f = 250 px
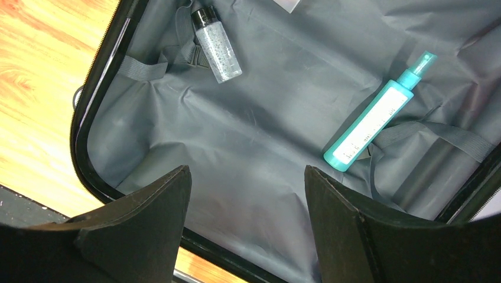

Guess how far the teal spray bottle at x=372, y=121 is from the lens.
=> 31.9 centimetres.
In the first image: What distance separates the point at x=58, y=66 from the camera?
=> 36.8 centimetres.
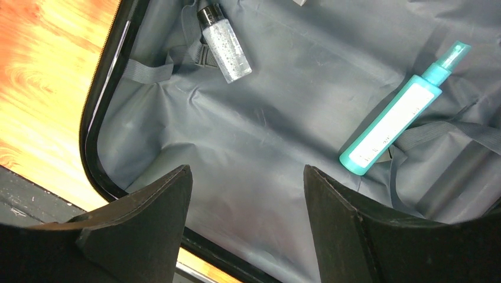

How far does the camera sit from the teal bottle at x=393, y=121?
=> 28.8 centimetres.
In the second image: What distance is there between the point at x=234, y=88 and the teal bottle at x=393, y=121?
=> 19.6 centimetres.
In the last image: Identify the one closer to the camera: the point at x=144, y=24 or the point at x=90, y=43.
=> The point at x=144, y=24.
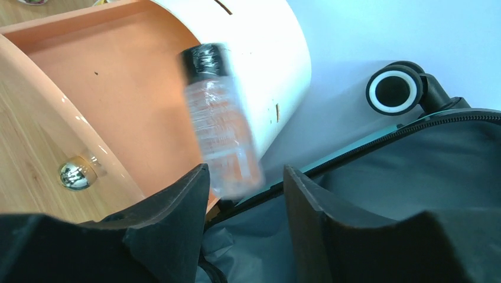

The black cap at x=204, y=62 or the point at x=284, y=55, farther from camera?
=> The point at x=284, y=55.
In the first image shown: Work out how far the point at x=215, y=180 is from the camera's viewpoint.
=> 36.6 centimetres.
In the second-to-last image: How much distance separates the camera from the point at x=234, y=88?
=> 33.9 centimetres.
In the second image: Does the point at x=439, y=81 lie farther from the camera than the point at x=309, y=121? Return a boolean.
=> False
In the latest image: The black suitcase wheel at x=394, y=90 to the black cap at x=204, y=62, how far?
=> 20.8 centimetres.
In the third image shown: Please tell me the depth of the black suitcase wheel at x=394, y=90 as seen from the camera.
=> 26.8 centimetres.
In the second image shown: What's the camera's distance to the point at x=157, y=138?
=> 35.1 centimetres.
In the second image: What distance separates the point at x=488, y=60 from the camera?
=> 28.8 centimetres.
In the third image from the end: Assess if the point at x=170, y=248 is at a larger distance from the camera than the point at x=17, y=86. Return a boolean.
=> False
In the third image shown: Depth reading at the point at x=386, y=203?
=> 28.2 centimetres.
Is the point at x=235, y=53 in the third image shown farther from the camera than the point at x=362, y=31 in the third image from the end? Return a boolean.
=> False
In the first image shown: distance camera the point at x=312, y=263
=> 32.7 centimetres.
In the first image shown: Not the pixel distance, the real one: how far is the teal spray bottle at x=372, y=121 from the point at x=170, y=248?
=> 29.2 centimetres.
